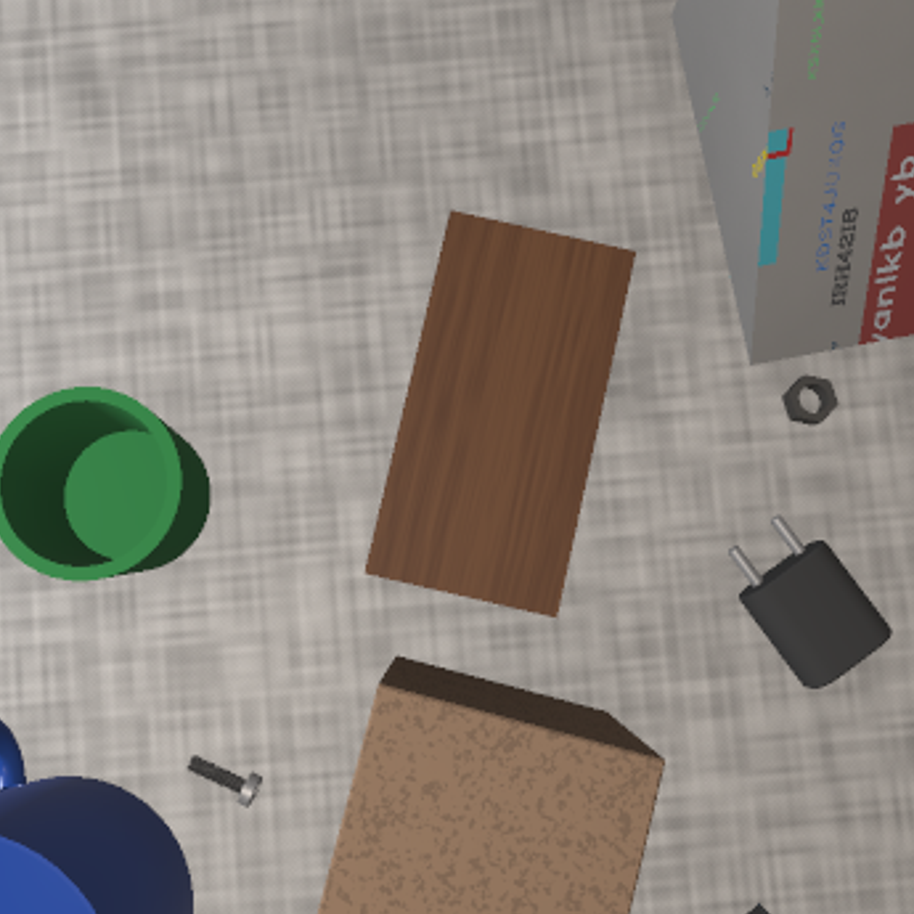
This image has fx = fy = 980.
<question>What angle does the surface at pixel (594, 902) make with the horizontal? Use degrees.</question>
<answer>0</answer>
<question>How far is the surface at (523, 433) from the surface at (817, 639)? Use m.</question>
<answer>0.12</answer>
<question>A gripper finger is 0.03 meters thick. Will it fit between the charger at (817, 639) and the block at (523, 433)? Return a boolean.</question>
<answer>true</answer>
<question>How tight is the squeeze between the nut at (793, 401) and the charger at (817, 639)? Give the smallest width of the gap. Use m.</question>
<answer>0.04</answer>
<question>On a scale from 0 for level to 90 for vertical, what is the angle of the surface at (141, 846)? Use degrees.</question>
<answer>87</answer>
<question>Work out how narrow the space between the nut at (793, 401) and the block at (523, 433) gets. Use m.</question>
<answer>0.07</answer>
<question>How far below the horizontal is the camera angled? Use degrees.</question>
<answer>83</answer>
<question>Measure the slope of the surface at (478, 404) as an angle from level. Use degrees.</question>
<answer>0</answer>
